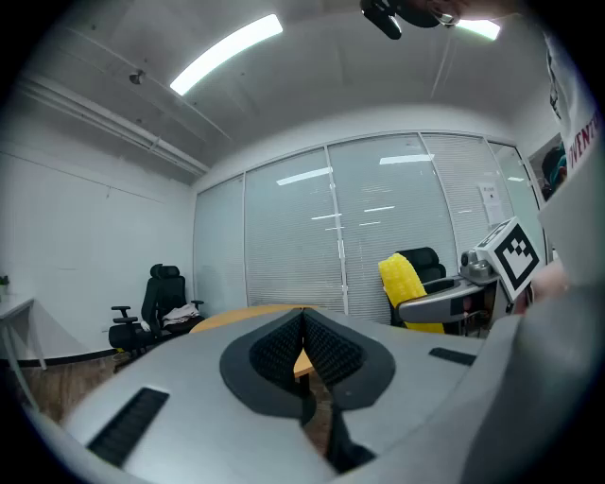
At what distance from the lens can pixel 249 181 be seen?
1.72 metres

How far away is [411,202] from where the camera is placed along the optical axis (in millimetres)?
1088

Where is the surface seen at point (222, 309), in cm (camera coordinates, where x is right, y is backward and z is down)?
(-107.4, -167.2, 95.3)

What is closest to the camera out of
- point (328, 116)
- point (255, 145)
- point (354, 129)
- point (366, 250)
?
point (366, 250)

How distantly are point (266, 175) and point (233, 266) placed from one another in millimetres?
1192

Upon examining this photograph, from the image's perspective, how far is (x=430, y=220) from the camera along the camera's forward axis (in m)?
1.01

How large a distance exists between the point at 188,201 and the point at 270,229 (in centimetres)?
184.8

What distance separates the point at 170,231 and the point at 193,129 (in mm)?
1668

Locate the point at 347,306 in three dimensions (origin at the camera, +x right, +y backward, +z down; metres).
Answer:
(0.409, -1.183, 0.608)

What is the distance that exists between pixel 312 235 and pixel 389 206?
30.47 inches

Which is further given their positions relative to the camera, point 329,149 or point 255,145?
point 255,145

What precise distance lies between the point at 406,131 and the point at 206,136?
9.624 ft

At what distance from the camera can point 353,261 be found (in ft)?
4.00

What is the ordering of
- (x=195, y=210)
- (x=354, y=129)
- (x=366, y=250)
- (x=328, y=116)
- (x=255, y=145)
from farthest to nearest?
1. (x=195, y=210)
2. (x=255, y=145)
3. (x=328, y=116)
4. (x=354, y=129)
5. (x=366, y=250)

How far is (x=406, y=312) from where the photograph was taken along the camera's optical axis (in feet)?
0.45

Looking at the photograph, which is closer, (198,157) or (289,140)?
(289,140)

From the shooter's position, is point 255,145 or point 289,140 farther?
point 255,145

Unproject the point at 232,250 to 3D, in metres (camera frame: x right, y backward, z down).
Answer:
(-0.880, -1.686, 0.146)

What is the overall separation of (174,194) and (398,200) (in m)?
3.12

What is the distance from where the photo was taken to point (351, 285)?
1.20m

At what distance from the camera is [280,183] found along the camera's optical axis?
155.8 cm

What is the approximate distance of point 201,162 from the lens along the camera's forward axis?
2.19m

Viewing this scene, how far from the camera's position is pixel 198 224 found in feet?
6.55
